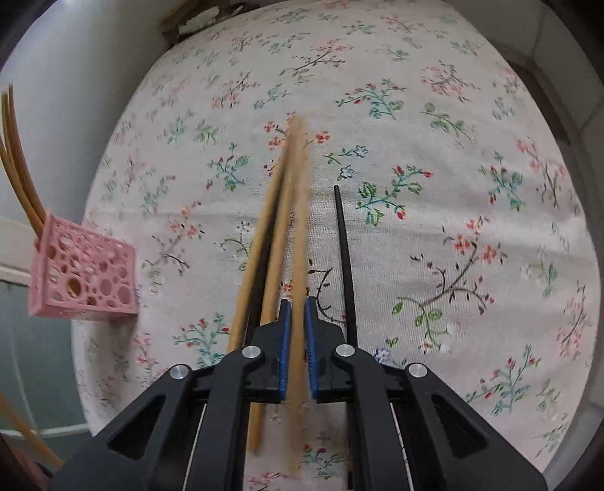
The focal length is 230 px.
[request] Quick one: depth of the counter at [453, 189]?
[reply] 11 cm
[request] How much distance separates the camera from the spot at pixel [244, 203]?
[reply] 15 cm
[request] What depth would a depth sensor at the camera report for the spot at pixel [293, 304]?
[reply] 12 cm
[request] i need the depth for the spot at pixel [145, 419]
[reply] 4 cm
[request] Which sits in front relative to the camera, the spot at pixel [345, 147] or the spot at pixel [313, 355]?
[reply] the spot at pixel [313, 355]
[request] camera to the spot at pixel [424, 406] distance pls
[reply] 5 cm
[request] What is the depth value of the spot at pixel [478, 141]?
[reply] 11 cm
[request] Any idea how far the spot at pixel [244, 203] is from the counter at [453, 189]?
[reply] 14 cm
